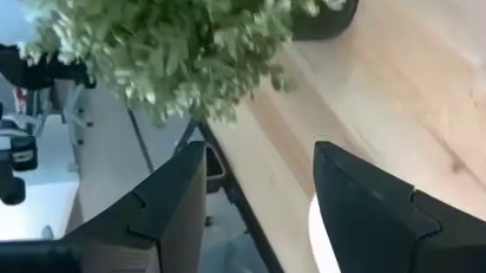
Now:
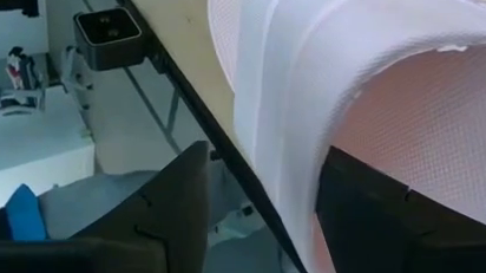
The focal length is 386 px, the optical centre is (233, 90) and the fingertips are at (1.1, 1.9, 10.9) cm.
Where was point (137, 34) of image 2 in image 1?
[221, 174]
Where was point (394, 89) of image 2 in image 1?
out of view
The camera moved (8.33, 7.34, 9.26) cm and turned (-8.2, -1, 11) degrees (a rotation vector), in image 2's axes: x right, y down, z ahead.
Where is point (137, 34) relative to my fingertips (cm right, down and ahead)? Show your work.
Match in image 1: (221, 174)
Lens distortion: small
Corrected for the turn = (221, 174) rotated by (8.2, 1, -11) degrees = (239, 118)
Parallax in x = 239 - 137 = 102 px
Pixels from centre = 239 - 233 = 6 px
Depth = (focal length * move right - pixels from centre * move ahead) / parallax = (386 * 8.33 - 6 * 9.26) / 102 = (3215.38 - 55.56) / 102 = 3159.82 / 102 = 31.0 cm
Right of the camera = (x - centre x) * depth / focal length = (137 - 233) * 31.0 / 386 = -7.7 cm
Down from the camera = (y - centre y) * depth / focal length = (34 - 90) * 31.0 / 386 = -4.5 cm
Offset = (right, down, depth) - fingertips = (-7.7, -4.5, 31.0) - (1.1, 1.9, 10.9) = (-8.8, -6.4, 20.1) cm
Between the fingers? no
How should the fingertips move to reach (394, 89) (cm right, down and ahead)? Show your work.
Match in image 1: out of view, so can't triangulate
Depth ~ 13.1 cm
Right of the camera = (x - centre x) * depth / focal length = (394 - 233) * 13.1 / 386 = 5.5 cm
Down from the camera = (y - centre y) * depth / focal length = (89 - 90) * 13.1 / 386 = 0.0 cm
Offset = (right, down, depth) - fingertips = (5.5, 0.0, 13.1) - (1.1, 1.9, 10.9) = (4.4, -1.9, 2.2) cm
Between the fingers? no
